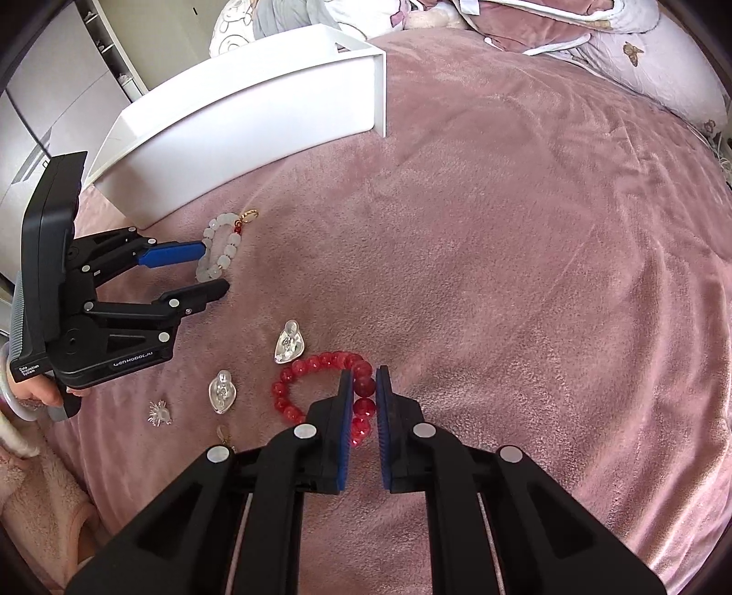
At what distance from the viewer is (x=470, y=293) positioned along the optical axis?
159 millimetres

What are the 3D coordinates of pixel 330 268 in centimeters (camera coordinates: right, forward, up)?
(-2.4, 18.7, 2.4)

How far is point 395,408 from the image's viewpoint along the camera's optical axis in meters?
0.088

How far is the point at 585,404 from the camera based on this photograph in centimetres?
11.4

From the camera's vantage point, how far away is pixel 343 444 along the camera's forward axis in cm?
7.4

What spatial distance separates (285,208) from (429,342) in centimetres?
15.8

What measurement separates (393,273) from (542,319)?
9.7cm

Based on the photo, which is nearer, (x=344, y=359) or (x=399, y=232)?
(x=344, y=359)

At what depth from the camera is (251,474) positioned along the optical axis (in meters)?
0.061

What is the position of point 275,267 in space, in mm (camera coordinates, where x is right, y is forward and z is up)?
(-65, 195, 27)

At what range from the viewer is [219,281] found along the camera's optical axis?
18.5cm

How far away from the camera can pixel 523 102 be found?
0.898ft

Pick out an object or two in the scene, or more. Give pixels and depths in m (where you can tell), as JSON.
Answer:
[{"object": "red bead bracelet", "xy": [320, 385]}, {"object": "pink blanket", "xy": [503, 275], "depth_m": 0.160}]

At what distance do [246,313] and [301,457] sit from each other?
0.454ft

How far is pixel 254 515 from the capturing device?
0.138 ft

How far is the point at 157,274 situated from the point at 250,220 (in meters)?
0.102

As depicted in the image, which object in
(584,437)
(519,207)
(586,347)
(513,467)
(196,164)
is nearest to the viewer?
(513,467)

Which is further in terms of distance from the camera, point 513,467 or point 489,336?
point 489,336
